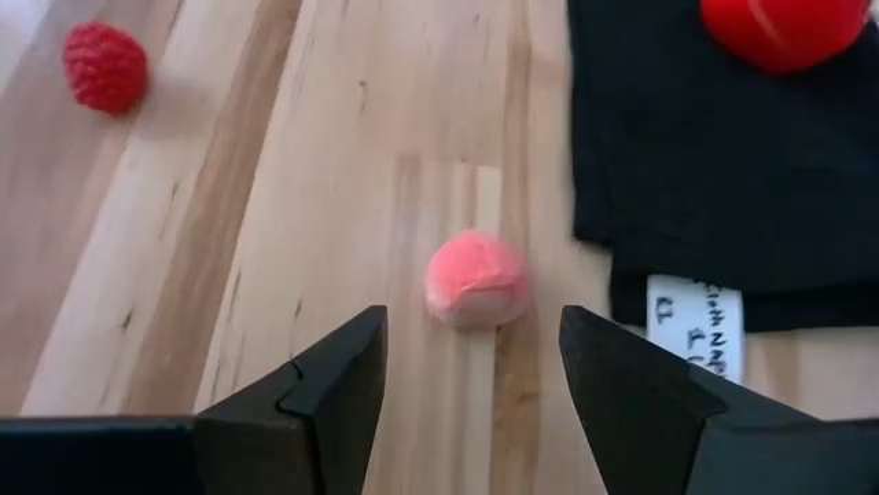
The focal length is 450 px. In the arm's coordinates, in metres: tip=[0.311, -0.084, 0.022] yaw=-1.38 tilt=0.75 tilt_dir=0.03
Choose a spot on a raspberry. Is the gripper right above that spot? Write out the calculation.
Raspberry: at (105, 66)
Spot straight below the gripper: (454, 355)
Error right in the picture ~ -0.118 m
Error up in the picture ~ 0.085 m
Picture right, in the arm's axes = (cos(yaw), sin(yaw)) = (cos(-1.38), sin(-1.38)) = (0.190, -0.982)
Picture up, in the arm's axes = (-sin(yaw), cos(yaw)) = (0.982, 0.190)
Move = error right * picture right + error up * picture up = -0.118 * (0.190, -0.982) + 0.085 * (0.982, 0.190) = (0.061, 0.132) m
Goal = tip + move = (0.311, -0.084) + (0.061, 0.132) = (0.372, 0.048) m
Distance to move = sqrt(0.061**2 + 0.132**2) = 0.145 m
Lined up (within 0.02 m)? 0.145 >= 0.02, so no
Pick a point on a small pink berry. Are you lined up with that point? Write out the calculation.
Small pink berry: at (477, 279)
Spot straight below the gripper: (454, 355)
Error right in the picture ~ 0.001 m
Error up in the picture ~ 0.015 m
Picture right, in the arm's axes = (cos(yaw), sin(yaw)) = (cos(-1.38), sin(-1.38)) = (0.190, -0.982)
Picture up, in the arm's axes = (-sin(yaw), cos(yaw)) = (0.982, 0.190)
Move = error right * picture right + error up * picture up = 0.001 * (0.190, -0.982) + 0.015 * (0.982, 0.190) = (0.015, 0.002) m
Goal = tip + move = (0.311, -0.084) + (0.015, 0.002) = (0.326, -0.082) m
Distance to move = sqrt(0.015**2 + 0.002**2) = 0.015 m
Lined up (within 0.02 m)? 0.015 < 0.02, so yes
